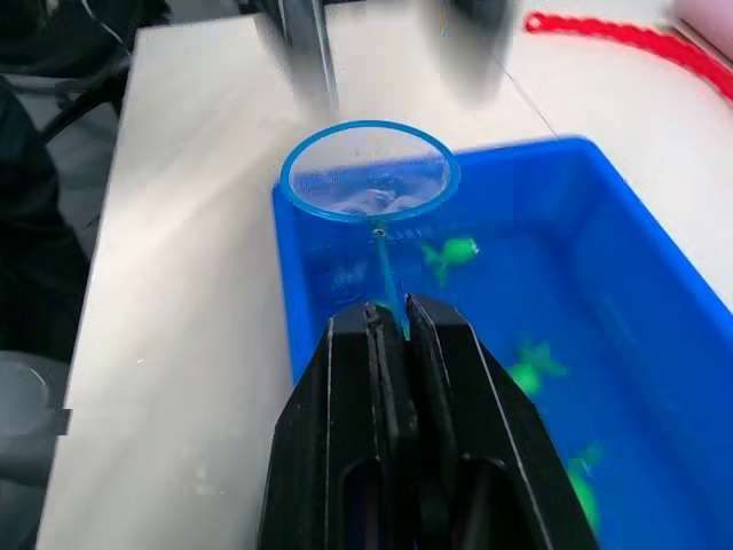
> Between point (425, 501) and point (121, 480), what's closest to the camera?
point (425, 501)
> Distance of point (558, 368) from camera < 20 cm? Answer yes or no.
no
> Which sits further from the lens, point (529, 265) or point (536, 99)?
point (536, 99)
